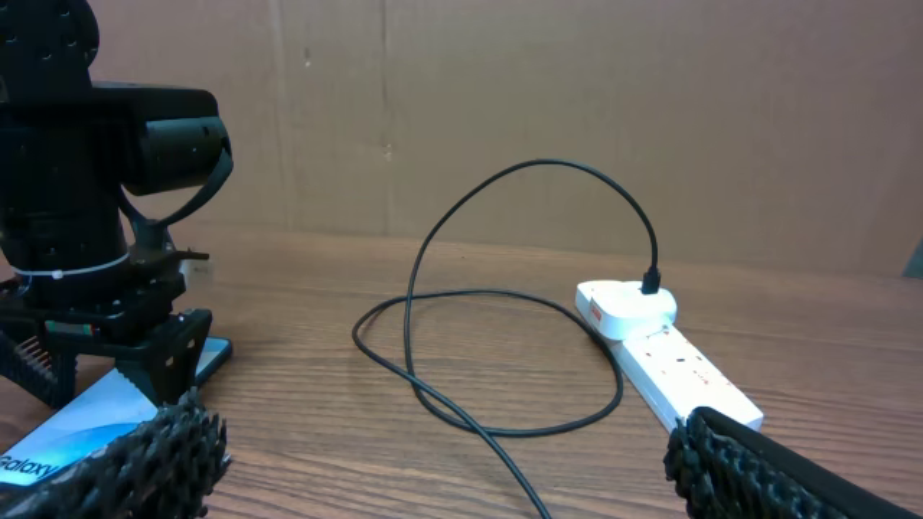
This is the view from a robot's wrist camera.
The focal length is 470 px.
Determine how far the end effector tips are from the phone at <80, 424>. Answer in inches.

About 13.8 inches.

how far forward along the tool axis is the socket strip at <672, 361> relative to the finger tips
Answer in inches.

About 9.1 inches.

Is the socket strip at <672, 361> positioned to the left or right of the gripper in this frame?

Right.

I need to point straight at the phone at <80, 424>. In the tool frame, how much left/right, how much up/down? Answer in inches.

10.2 inches to the left and 6.5 inches down.

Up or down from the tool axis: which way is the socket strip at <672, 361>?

Down.

